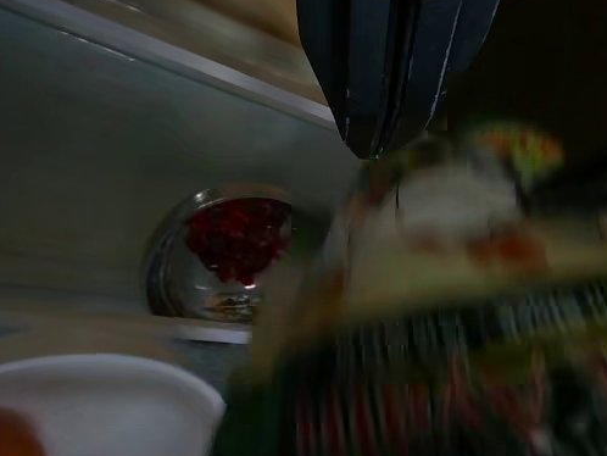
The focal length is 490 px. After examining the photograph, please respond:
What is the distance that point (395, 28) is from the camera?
7.3 cm

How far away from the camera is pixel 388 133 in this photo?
9.3cm

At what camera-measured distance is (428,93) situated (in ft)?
0.267

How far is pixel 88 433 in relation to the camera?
0.802 feet

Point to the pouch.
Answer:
(477,320)

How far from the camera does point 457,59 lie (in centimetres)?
7.6

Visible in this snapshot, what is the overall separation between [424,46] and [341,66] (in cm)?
1.4

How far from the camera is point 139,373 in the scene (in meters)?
0.236

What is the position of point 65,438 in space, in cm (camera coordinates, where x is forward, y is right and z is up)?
(24.0, -11.4, -10.1)

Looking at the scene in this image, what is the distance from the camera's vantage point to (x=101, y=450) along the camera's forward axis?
0.827ft

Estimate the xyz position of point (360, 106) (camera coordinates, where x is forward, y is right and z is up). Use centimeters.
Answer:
(8.6, 1.0, 2.2)

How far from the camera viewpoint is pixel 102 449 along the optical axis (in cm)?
25.2
